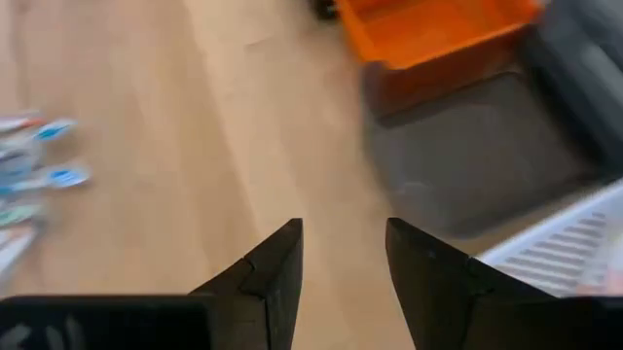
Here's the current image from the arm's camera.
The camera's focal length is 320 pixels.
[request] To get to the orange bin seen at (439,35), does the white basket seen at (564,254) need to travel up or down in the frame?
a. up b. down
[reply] a
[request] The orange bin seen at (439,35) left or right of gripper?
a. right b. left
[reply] a
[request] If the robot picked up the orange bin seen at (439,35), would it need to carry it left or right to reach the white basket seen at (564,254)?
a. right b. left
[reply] a
